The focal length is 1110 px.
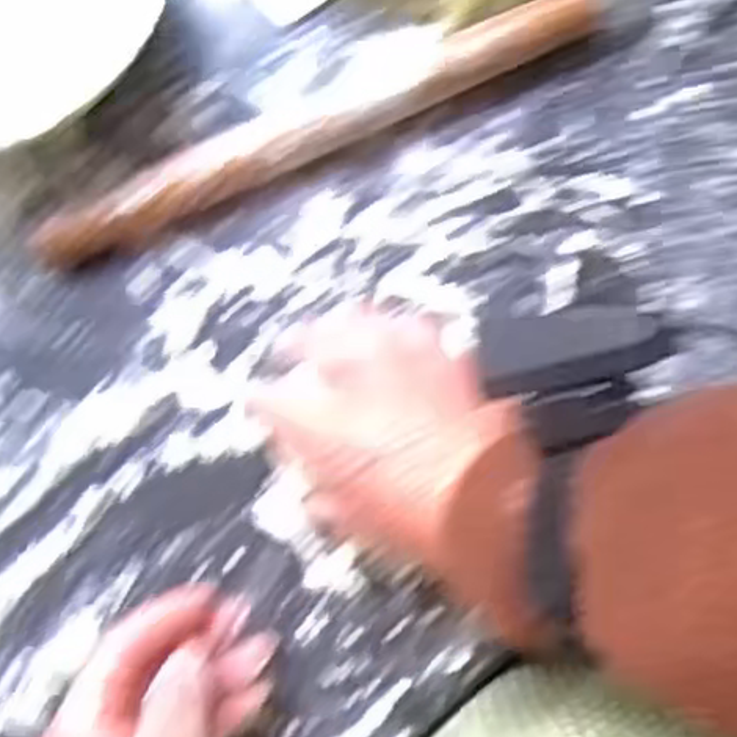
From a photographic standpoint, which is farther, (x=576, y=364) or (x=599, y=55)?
(x=599, y=55)

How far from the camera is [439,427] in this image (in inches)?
17.01

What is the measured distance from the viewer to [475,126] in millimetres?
523

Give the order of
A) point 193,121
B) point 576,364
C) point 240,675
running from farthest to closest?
point 193,121 → point 240,675 → point 576,364

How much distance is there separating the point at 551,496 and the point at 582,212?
0.609 feet

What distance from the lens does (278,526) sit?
1.688 feet

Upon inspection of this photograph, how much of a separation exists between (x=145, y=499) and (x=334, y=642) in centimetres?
10.9

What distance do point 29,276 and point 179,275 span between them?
2.83 inches

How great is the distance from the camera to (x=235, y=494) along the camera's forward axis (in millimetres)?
516

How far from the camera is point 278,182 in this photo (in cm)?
52.2

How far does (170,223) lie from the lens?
51.3 cm

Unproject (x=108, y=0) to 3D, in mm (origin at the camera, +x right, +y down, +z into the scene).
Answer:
(-125, -177, 526)

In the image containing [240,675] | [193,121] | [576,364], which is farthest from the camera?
[193,121]

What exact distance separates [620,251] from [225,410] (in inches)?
7.76

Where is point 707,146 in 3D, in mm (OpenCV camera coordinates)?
(158, -103, 515)

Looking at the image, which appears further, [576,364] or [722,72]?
[722,72]

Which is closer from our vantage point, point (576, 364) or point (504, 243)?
point (576, 364)

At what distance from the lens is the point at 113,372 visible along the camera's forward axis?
0.522m

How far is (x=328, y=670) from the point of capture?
1.671 feet

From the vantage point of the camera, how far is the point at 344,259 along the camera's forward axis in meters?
0.521

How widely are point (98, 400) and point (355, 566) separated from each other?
5.58 inches

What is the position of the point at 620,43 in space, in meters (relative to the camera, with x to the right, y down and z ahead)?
(0.120, -0.154, 0.521)

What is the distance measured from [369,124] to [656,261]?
0.480 feet
